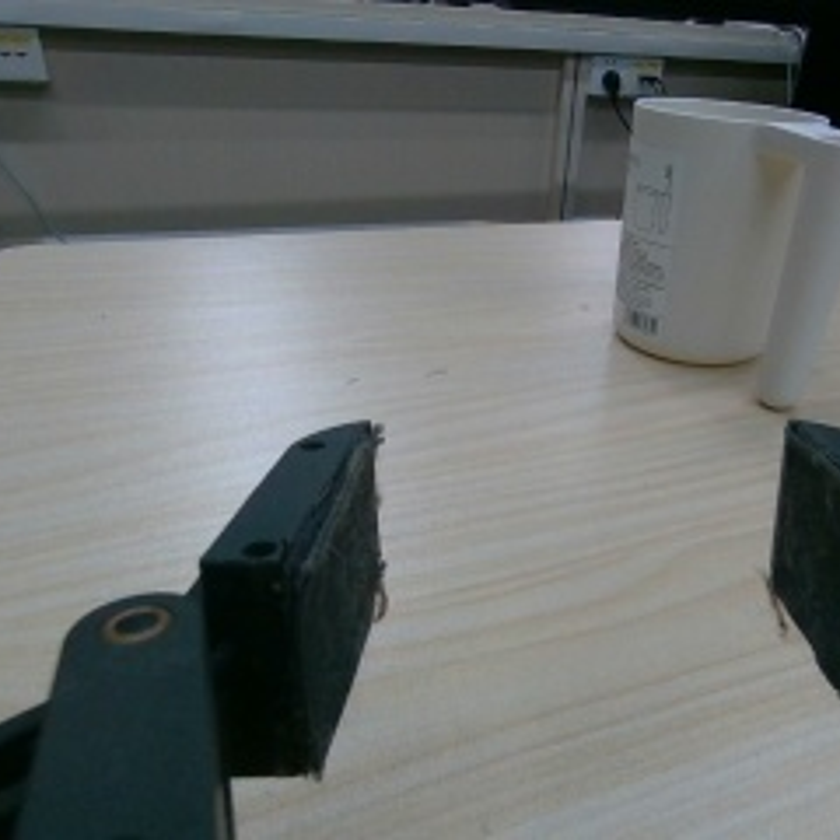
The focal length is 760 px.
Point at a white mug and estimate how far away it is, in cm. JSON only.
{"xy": [747, 176], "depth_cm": 27.3}
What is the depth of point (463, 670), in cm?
17.2
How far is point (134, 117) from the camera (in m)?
1.341
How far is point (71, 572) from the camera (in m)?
0.190
